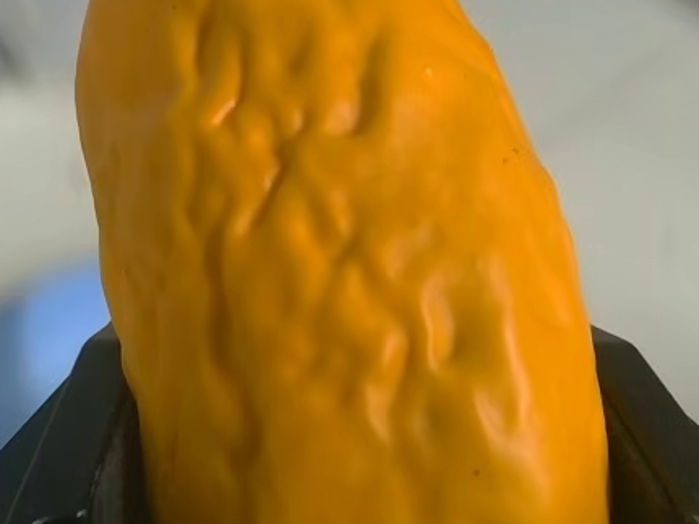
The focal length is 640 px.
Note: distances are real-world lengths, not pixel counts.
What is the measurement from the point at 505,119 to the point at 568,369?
0.025m

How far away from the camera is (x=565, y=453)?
0.060m

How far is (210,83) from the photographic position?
60 mm

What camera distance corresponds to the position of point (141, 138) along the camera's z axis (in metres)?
0.062

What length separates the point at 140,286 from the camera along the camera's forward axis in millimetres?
62

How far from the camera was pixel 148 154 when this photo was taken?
0.061m

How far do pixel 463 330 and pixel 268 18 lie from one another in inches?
1.34

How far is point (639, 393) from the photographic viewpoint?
0.073 m

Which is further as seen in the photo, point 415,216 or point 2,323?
point 2,323

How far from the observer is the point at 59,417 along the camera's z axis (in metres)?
0.062

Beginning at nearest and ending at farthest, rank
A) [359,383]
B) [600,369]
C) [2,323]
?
1. [359,383]
2. [600,369]
3. [2,323]

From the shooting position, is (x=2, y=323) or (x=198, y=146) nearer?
(x=198, y=146)

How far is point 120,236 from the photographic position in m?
0.064

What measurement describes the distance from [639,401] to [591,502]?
1.5cm

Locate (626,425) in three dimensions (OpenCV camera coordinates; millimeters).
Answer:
(28, 17, 68)

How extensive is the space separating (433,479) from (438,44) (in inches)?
1.60

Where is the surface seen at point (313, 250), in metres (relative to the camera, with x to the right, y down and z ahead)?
(-0.003, -0.001, 0.056)

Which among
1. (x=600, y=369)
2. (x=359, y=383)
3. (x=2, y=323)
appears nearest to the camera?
(x=359, y=383)

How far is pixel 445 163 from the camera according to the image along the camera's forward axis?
0.195 feet

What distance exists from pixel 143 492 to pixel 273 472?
0.020m

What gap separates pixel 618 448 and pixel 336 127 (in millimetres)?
43

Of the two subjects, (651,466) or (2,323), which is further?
(2,323)

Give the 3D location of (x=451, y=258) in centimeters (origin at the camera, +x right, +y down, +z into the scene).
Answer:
(0.9, 0.0, 5.8)
